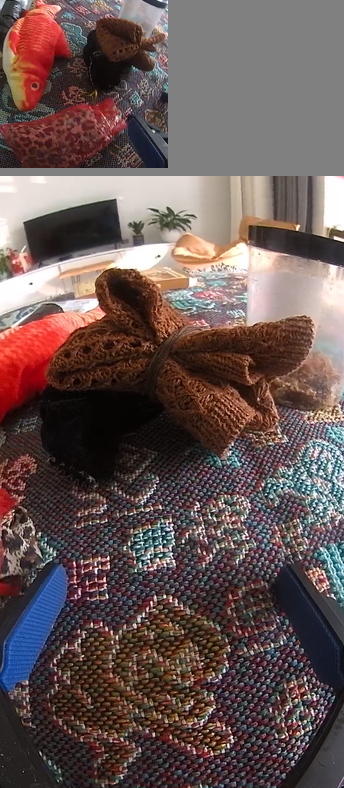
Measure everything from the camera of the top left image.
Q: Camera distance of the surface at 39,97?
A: 0.189 meters
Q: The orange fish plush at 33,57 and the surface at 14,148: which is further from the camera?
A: the orange fish plush at 33,57
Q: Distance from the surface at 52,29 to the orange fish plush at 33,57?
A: 0.064 meters
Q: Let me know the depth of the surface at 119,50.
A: 0.196 meters
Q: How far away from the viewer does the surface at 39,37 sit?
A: 0.206 meters
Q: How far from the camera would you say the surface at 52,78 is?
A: 0.234 meters
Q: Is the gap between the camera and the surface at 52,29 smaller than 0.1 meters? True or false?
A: false
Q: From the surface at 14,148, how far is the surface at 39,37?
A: 0.154 meters
